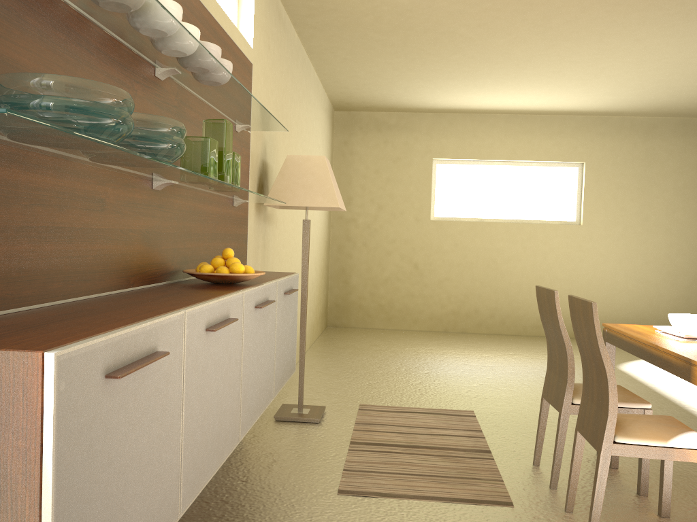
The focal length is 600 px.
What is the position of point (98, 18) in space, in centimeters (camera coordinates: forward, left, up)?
(170, 70, 68)

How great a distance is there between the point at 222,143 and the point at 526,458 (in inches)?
98.2

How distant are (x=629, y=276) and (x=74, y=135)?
26.6ft

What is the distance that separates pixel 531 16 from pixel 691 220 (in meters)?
4.78

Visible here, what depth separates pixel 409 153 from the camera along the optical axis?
8258mm

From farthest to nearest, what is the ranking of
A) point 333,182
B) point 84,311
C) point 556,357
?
point 333,182, point 556,357, point 84,311

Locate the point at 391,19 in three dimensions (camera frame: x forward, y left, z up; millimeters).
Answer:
(4794, -343, 1922)

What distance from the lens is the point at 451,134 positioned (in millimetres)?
8206

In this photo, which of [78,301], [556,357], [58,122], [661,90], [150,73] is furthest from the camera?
[661,90]

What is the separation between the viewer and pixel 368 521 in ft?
8.71

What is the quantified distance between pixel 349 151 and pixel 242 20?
4.64m

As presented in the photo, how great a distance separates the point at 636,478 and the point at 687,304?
18.5 ft

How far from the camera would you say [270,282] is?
2.68 m

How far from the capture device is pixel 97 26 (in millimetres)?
1760

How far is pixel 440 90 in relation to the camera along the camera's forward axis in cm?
700

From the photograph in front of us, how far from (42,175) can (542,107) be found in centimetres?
713

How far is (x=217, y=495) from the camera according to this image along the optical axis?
2868mm

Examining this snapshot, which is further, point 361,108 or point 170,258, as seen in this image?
point 361,108

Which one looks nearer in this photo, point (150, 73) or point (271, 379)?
point (150, 73)

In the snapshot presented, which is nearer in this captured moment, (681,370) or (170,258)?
(170,258)

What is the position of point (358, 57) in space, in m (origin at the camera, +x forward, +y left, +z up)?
(5.83, -0.10, 1.97)

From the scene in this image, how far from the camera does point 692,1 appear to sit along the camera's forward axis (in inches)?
167

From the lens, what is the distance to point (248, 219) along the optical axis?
12.5 feet
